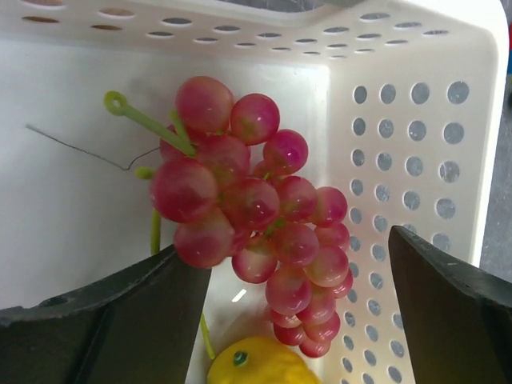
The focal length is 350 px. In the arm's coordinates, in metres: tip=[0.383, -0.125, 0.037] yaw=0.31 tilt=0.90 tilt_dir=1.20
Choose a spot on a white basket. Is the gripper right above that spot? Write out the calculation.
White basket: pixel (422, 46)
Spot straight below the gripper: (300, 236)
Error right in the picture ≈ 0.030 m
Error up in the picture ≈ 0.075 m
Picture right, in the arm's axes = (cos(yaw), sin(yaw)) = (cos(0.31), sin(0.31)) = (0.952, 0.305)
Picture up, in the arm's axes = (-sin(yaw), cos(yaw)) = (-0.305, 0.952)
Move = error right × picture right + error up × picture up = 0.030 × (0.952, 0.305) + 0.075 × (-0.305, 0.952) = (0.006, 0.081) m
Target = tip + move = (0.383, -0.125) + (0.006, 0.081) = (0.389, -0.044) m
Length of the move = √(0.006² + 0.081²) = 0.081 m
Lined up (within 0.02 m)? 0.081 ≥ 0.02, so no
